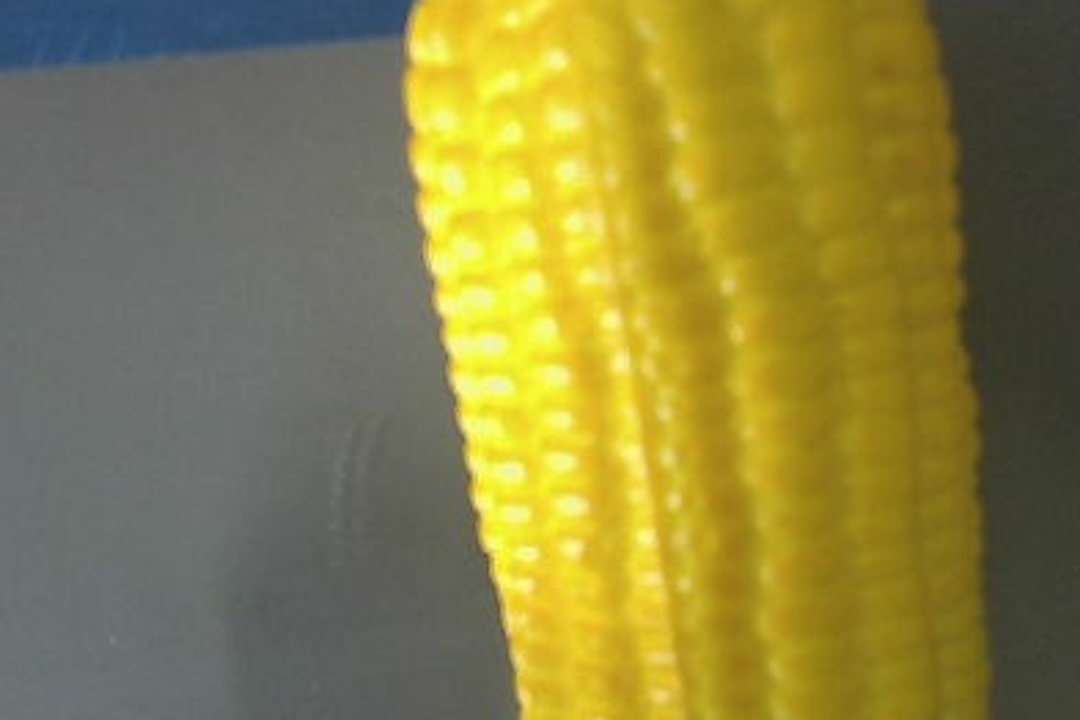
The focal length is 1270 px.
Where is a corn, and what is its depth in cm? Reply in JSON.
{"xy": [680, 116], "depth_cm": 10.1}
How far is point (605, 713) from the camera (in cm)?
11.7
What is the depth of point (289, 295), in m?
0.147
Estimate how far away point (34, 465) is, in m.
0.150
